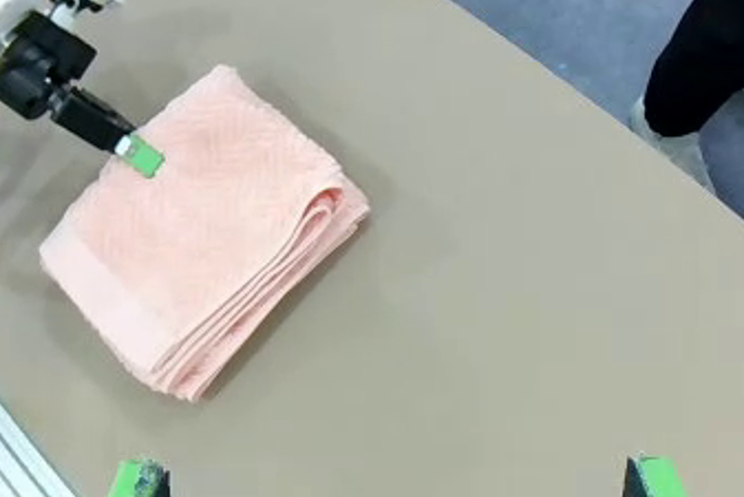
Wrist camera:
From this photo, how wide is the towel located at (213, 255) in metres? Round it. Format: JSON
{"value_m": 0.25}
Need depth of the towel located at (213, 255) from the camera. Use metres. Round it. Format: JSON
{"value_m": 0.68}
